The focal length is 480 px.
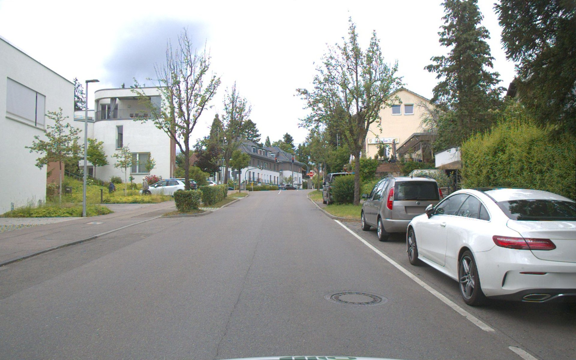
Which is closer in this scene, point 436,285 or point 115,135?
point 436,285

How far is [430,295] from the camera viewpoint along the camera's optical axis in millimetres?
6676

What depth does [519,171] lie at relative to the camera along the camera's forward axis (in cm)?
1240

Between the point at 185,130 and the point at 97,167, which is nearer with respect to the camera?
the point at 185,130

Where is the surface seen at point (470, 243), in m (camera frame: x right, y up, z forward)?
(2.27, -0.81, 6.19)

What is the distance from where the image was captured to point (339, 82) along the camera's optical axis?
22.6m

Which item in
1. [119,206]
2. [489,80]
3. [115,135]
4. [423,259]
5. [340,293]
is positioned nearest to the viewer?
[340,293]

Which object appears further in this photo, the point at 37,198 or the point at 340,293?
the point at 37,198

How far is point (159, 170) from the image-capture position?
2102 inches

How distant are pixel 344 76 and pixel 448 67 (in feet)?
16.5

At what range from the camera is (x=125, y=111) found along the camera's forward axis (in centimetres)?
5786

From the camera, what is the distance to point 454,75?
71.8 feet

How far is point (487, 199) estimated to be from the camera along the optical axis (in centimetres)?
644

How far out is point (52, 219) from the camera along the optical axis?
21041 millimetres

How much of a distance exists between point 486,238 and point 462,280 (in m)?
0.92

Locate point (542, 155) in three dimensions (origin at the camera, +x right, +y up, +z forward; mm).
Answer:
(5903, 484, 11426)

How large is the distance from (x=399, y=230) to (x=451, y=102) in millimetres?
11342

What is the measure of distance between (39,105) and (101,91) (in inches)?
1173

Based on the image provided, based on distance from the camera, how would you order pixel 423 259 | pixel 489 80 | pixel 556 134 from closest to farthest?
pixel 423 259, pixel 556 134, pixel 489 80

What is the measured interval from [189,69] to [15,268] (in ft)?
47.4

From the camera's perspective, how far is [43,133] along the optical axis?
27.0 meters

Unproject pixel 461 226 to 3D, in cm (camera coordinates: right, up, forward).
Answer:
(232, -65, 666)

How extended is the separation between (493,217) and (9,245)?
11.4 meters
